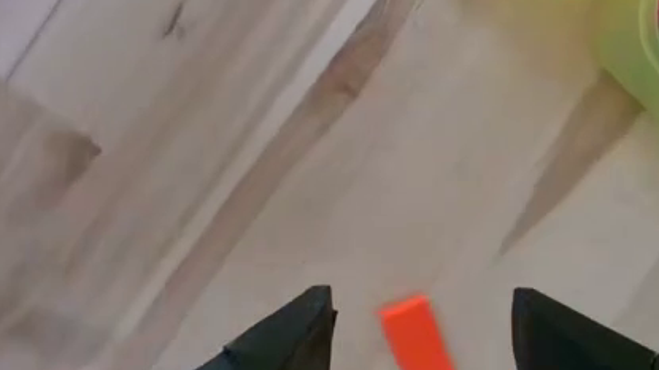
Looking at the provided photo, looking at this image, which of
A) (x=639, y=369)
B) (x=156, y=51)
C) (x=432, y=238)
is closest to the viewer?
(x=639, y=369)

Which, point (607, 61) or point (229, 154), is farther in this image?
point (607, 61)

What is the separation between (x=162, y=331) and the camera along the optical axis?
190mm

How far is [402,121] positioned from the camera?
0.20m

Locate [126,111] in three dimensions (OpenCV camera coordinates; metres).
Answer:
(-0.068, -0.024, 0.184)

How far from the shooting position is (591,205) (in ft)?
0.73

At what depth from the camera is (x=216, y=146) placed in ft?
0.62

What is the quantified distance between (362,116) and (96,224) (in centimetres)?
10.2

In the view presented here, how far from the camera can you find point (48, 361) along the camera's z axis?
0.601 feet

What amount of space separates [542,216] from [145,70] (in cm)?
16.7

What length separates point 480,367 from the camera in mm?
215

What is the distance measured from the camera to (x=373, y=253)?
0.20 meters

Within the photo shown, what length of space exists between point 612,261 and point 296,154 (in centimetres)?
15.4

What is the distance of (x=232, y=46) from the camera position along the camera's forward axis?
0.620ft

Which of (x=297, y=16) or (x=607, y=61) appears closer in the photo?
(x=297, y=16)

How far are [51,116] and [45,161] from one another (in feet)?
0.05

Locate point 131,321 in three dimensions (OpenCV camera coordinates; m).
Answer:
(-0.070, 0.049, 0.188)

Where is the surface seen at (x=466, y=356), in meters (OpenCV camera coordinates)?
(0.059, 0.074, 0.213)

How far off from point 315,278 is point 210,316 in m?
0.04

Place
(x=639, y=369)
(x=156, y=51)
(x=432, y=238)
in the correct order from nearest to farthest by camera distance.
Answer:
(x=639, y=369), (x=156, y=51), (x=432, y=238)

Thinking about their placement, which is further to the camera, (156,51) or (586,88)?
(586,88)

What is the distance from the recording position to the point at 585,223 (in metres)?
0.22
